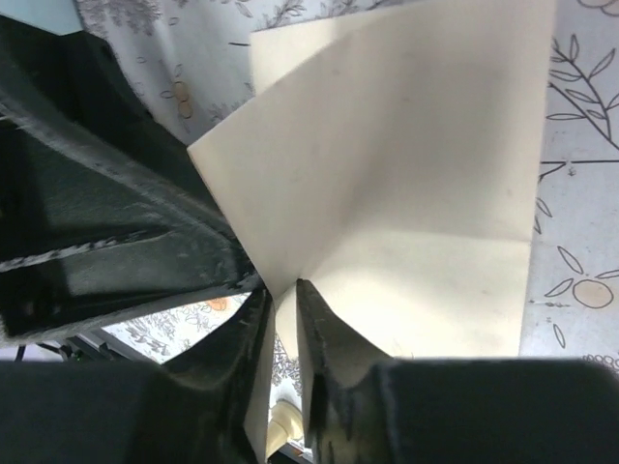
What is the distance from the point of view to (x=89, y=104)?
16.9 cm

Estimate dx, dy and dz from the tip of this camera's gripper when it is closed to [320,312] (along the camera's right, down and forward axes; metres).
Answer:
(0.012, 0.001, -0.040)

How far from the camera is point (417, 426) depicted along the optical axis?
32 millimetres

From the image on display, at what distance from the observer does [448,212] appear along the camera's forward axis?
0.436 ft

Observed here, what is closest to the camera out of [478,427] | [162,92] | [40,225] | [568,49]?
[478,427]

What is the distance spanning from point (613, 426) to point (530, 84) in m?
0.095

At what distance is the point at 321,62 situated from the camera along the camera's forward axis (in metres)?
0.131

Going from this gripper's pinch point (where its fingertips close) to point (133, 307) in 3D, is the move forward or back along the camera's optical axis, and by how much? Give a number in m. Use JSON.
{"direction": "back", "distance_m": 0.026}

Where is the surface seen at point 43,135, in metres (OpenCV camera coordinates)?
(-0.069, -0.025, 0.105)

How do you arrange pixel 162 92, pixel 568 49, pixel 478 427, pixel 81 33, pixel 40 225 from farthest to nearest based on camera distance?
pixel 162 92 > pixel 81 33 > pixel 40 225 > pixel 568 49 > pixel 478 427

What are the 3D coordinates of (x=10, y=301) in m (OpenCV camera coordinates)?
(-0.085, 0.020, 0.113)

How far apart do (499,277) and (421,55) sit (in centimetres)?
7.1

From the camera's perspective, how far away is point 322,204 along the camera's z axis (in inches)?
5.63

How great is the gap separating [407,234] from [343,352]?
7.2 centimetres

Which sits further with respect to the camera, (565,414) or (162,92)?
(162,92)

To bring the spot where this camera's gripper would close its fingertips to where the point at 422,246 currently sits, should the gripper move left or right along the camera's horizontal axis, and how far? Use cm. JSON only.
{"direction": "right", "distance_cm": 4.7}

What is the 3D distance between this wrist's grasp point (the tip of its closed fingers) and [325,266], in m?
0.021

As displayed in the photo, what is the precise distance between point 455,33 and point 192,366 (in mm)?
101

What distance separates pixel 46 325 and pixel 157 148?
8.3 centimetres

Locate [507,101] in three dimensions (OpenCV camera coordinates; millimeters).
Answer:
(50, -33, 110)

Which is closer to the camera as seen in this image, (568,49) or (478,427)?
(478,427)

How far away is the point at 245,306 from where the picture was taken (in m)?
0.114

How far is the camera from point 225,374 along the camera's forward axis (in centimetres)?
6.8

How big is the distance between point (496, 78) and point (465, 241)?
49 mm

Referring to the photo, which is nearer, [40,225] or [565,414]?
[565,414]

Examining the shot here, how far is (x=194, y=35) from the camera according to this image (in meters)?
0.163

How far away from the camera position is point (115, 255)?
0.405 ft
